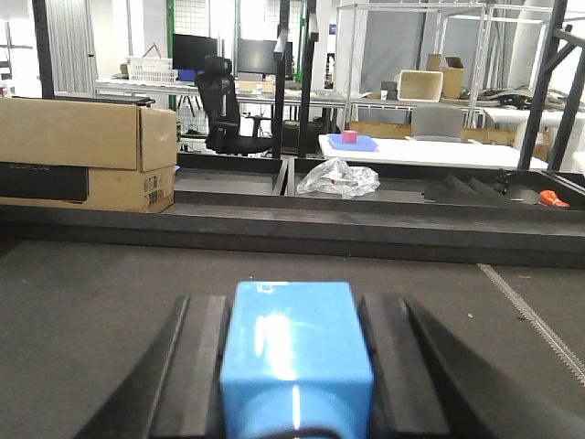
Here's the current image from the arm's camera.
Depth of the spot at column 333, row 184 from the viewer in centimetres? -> Depth: 161.6 cm.
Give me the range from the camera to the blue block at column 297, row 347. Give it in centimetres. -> I'd say 8.5 cm.
